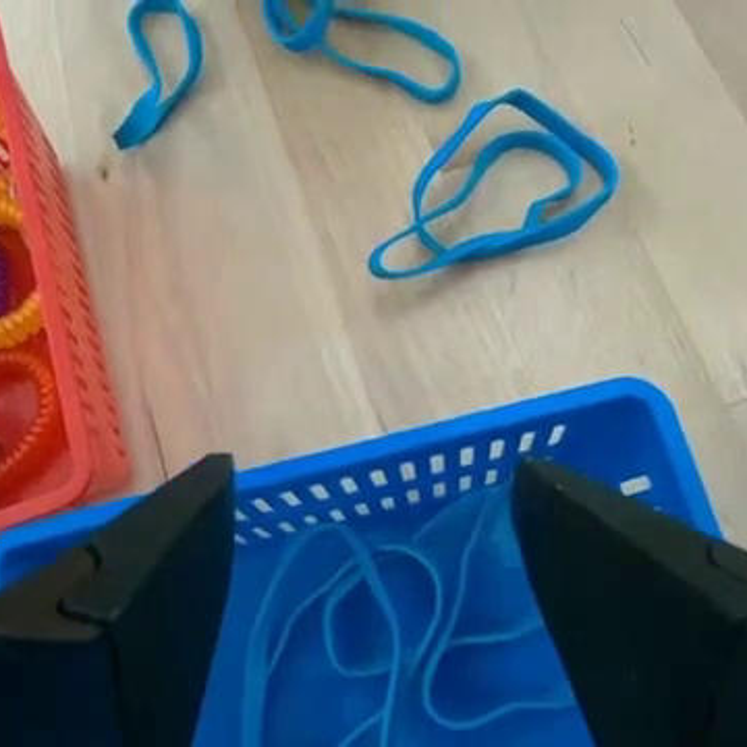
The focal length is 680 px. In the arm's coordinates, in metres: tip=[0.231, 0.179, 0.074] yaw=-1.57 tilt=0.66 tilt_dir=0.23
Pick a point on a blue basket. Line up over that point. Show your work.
Blue basket: pixel (613, 445)
Spot straight below the gripper: (408, 516)
Error right in the image: about 0.047 m
Error up in the image: about 0.013 m
Image right, in the arm's axes = (cos(yaw), sin(yaw)) = (cos(-1.57), sin(-1.57)) = (0.001, -1.000)
Image up, in the arm's axes = (-sin(yaw), cos(yaw)) = (1.000, 0.001)
Move = error right * image right + error up * image up = 0.047 * (0.001, -1.000) + 0.013 * (1.000, 0.001) = (0.013, -0.047) m
Goal = tip + move = (0.231, 0.179) + (0.013, -0.047) = (0.244, 0.132) m
Length of the move = sqrt(0.013^2 + (-0.047)^2) = 0.049 m
Lined up before moving (within 0.02 m)? 0.049 >= 0.02, so no
